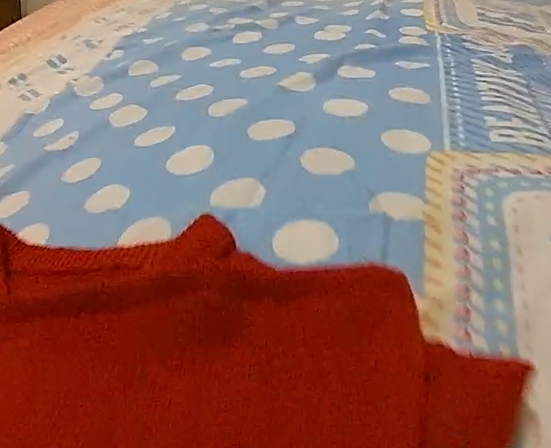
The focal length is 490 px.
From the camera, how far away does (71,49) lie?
1.977ft

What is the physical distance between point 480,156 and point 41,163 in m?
0.315

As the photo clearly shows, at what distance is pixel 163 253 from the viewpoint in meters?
0.228

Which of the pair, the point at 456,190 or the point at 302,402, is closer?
the point at 302,402

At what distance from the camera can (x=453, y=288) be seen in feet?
0.667

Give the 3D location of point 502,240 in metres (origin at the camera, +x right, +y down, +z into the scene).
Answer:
(0.113, 0.004, 0.225)

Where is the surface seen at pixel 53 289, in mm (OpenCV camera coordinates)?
(-111, 26, 222)

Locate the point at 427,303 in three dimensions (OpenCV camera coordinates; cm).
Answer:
(6.5, 3.3, 19.7)

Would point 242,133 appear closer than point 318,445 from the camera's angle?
No

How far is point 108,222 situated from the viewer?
0.891 feet

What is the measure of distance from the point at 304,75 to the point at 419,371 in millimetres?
298

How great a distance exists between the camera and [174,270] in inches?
8.34

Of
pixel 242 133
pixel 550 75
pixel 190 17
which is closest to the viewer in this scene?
pixel 242 133

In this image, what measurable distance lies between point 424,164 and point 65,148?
0.877ft

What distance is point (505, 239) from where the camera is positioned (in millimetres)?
226

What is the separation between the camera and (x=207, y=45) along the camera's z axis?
50.6 cm

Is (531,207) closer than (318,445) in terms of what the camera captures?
No

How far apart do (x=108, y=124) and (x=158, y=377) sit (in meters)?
0.264

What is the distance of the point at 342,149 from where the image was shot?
0.293m

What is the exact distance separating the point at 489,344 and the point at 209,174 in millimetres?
186

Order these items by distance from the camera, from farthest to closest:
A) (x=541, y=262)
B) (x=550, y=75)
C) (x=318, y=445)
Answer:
(x=550, y=75) > (x=541, y=262) > (x=318, y=445)

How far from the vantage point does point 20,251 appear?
0.847 ft

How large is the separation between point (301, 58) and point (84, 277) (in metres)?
0.295
